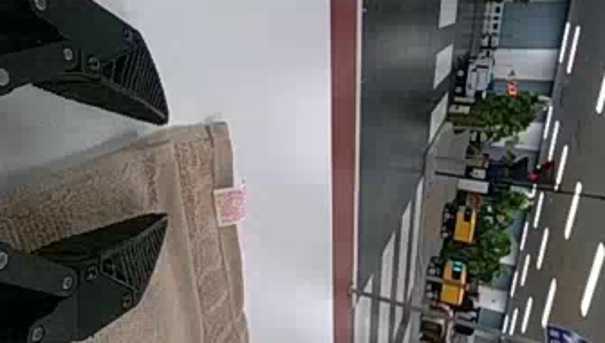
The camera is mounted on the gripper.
[INFO] which farther the spot at (342,83) vs the spot at (521,228): the spot at (521,228)
[INFO] Distance (the spot at (167,307), the spot at (333,29)): 7.9 ft
[INFO] the spot at (432,60)/the spot at (188,192) farther from lens: the spot at (432,60)
[INFO] lens-to-spot at (167,307) distance: 0.7 ft
[INFO] the spot at (596,273) z distance from camera: 19.1 ft
[INFO] depth reading for the spot at (333,29): 8.0 ft
